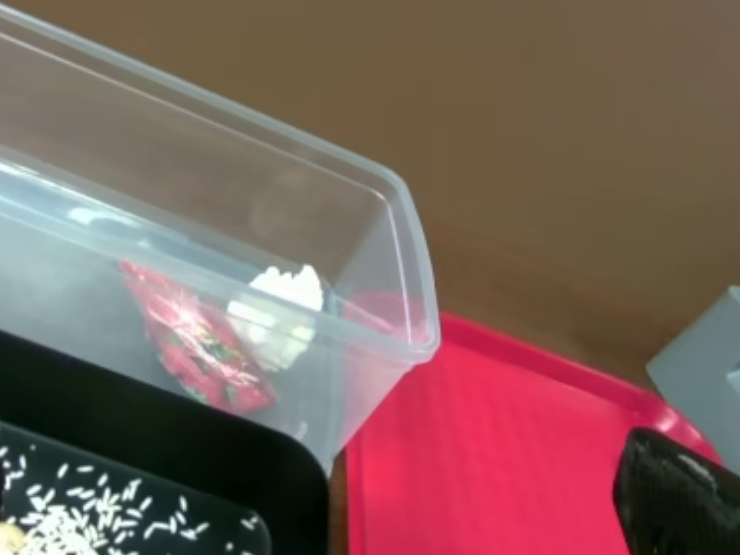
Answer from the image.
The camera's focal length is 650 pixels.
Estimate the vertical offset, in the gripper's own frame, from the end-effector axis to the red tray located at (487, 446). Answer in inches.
down: 8 inches

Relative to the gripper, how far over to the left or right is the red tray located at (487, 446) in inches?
right: 4 inches

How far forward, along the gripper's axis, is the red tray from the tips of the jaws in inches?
9 inches

